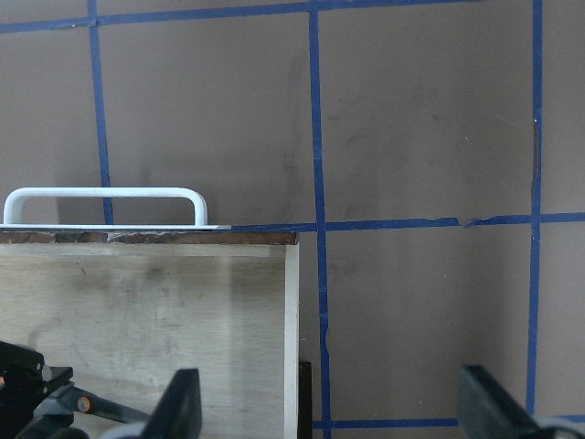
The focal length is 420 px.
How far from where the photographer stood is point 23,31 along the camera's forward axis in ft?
1.545

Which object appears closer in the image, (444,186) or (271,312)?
(271,312)

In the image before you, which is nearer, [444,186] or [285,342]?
[285,342]

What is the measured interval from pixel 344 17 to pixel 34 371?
42.9cm

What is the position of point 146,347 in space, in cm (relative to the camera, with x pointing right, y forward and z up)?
(-13.6, 37.9, -11.8)

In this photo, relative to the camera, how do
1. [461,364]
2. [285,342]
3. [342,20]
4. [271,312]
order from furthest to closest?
[461,364]
[342,20]
[271,312]
[285,342]

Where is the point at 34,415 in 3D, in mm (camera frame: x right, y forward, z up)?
(-188, 299, -142)

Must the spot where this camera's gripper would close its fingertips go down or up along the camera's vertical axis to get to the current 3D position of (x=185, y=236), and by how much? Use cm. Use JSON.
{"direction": "up", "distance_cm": 4.6}

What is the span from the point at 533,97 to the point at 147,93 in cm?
42.4

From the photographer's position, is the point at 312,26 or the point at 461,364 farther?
the point at 461,364

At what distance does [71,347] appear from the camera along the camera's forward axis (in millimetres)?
381

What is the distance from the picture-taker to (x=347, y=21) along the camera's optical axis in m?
0.456

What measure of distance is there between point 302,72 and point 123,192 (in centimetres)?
23.5

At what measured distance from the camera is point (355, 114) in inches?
18.36

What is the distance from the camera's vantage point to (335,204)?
478 millimetres

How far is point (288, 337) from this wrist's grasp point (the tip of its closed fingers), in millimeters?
181

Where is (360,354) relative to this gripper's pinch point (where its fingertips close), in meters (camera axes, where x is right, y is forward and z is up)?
(0.063, 0.336, -0.101)

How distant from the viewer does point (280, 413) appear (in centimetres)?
37.5

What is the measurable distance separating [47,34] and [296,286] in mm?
406

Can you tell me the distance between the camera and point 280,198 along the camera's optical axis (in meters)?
0.480

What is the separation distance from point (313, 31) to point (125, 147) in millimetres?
247

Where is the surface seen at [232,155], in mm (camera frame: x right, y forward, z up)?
(-73, 477, 70)

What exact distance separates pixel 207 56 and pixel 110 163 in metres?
0.164

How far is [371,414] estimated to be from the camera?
50.4 cm

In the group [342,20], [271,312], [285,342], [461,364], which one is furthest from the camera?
[461,364]

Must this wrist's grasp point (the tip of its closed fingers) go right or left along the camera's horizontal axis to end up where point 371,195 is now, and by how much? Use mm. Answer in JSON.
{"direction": "right", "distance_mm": 72}

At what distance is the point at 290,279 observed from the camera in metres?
0.329
